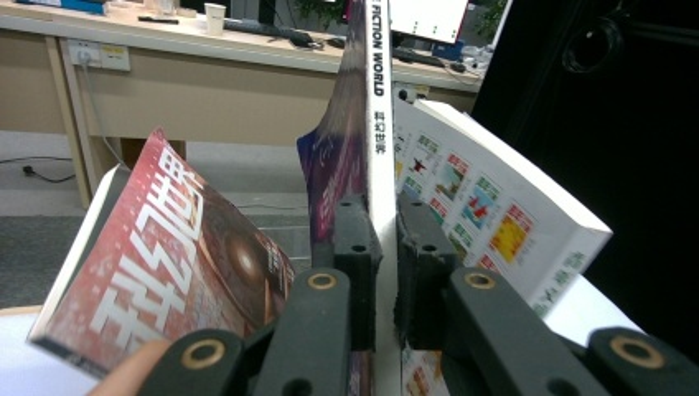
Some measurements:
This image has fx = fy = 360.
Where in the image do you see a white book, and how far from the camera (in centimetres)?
(495, 215), 21.2 cm
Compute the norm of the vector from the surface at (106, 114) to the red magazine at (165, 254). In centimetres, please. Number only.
143.6
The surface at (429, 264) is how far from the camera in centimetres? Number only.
7.8
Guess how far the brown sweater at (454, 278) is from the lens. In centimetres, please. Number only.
Brown sweater not found.
